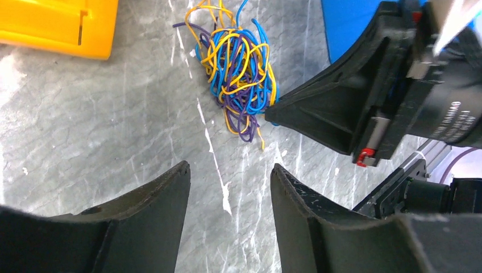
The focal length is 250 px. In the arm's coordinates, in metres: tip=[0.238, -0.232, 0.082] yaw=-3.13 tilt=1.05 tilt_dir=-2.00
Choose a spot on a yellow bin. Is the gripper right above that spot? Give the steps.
Yellow bin: at (67, 27)
Where the gripper would land: (182, 159)
Gap right in the picture ≈ -0.082 m
Gap up in the picture ≈ 0.073 m
Picture right, in the arm's axes = (cos(yaw), sin(yaw)) = (cos(-3.13), sin(-3.13)) = (-1.000, -0.012)
Picture up, in the arm's axes = (-sin(yaw), cos(yaw)) = (0.012, -1.000)
Move = gap right × picture right + gap up × picture up = -0.082 × (-1.000, -0.012) + 0.073 × (0.012, -1.000) = (0.083, -0.072) m
Goal = tip + move = (0.238, -0.232) + (0.083, -0.072) = (0.321, -0.304) m
Distance to move = √(0.083² + (-0.072)²) = 0.110 m
Lined up (within 0.02 m)? 0.110 ≥ 0.02, so no
